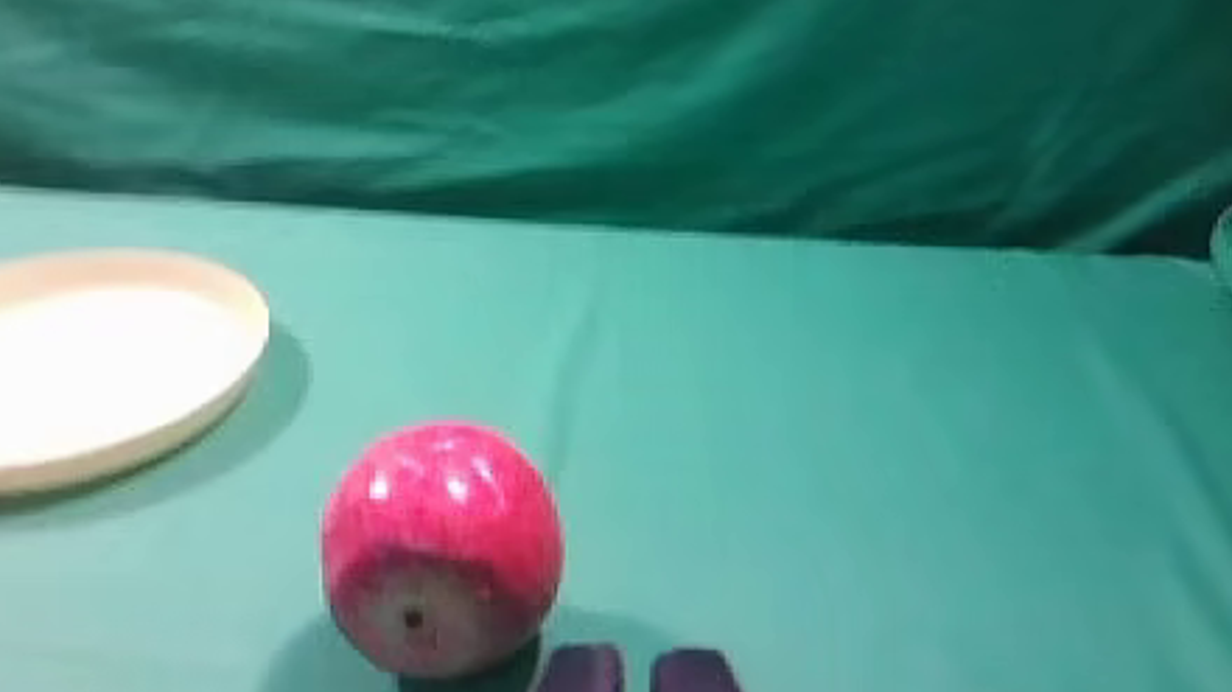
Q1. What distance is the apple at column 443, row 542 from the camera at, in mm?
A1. around 412 mm

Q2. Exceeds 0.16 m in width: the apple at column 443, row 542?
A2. nope

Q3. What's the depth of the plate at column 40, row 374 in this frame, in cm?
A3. around 61.4 cm

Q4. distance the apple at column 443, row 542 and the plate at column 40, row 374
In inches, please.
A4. around 11.5 in

